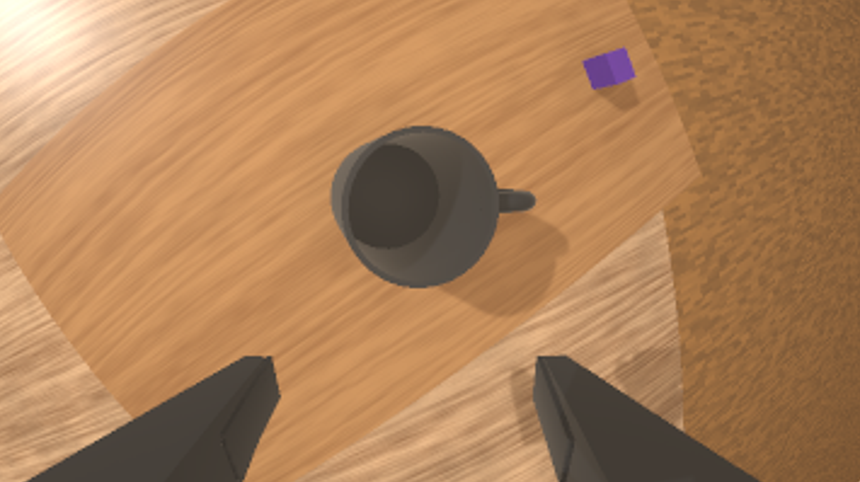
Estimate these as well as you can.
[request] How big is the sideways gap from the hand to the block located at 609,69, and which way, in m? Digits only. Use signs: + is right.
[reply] +0.129
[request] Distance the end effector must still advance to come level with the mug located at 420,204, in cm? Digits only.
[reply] 18.2
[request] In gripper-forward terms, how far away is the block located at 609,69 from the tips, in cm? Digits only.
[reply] 20.8
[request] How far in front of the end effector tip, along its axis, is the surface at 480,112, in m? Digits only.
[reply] 0.205
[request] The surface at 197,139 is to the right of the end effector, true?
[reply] No.
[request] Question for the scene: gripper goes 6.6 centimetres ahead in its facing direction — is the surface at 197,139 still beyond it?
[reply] Yes.
